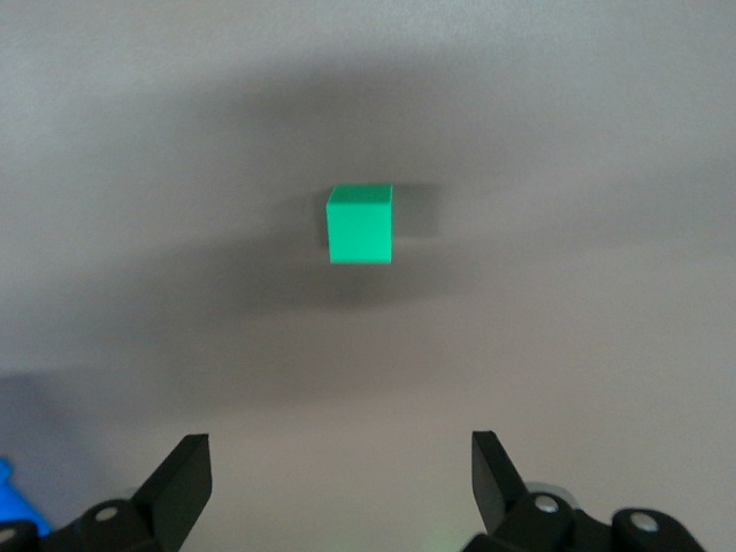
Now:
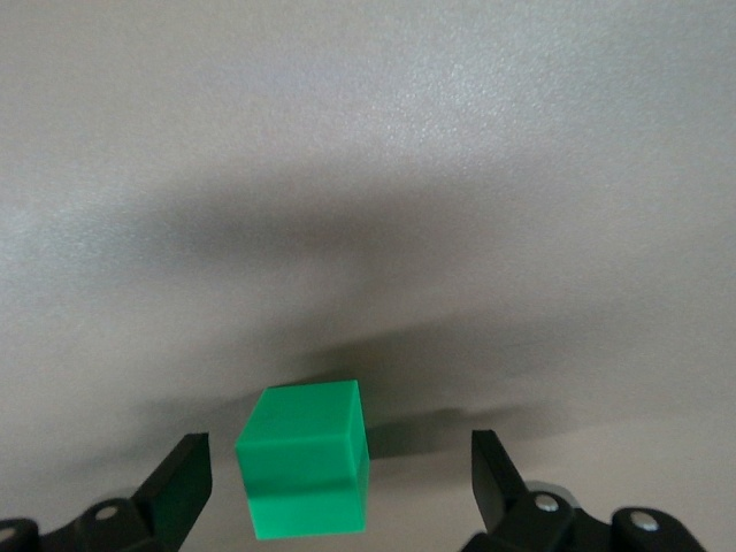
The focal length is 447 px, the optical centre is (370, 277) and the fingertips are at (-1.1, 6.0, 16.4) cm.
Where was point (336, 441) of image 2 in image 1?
[381, 207]
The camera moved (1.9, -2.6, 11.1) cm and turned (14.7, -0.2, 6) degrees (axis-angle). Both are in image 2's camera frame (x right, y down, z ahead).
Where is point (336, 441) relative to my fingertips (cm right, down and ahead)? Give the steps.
In image 1: (381, 207)
Lens distortion: small
With the camera's turn undone = (381, 207) rotated by (-14.7, 0.2, -6) degrees = (381, 321)
Parallax in y = 321 - 441 = -120 px
Pixels from centre = 321 - 277 = 44 px
Depth = (focal length × move down - pixels from centre × move ahead) / parallax = (447 × (-2.6) - 44 × 11.1) / (-120) = (-1162.2 - 488.4) / (-120) = -1650.6 / (-120) = 13.8 cm
Right of the camera = (x - centre x) × depth / focal length = (336 - 370) × 13.8 / 447 = -1.0 cm
Down from the camera = (y - centre y) × depth / focal length = (441 - 277) × 13.8 / 447 = 5.1 cm
Offset = (right, down, depth) - fingertips = (-1.0, 5.1, 13.8) - (-1.1, 6.0, 16.4) = (0.1, -0.9, -2.6) cm
Between the fingers? maybe
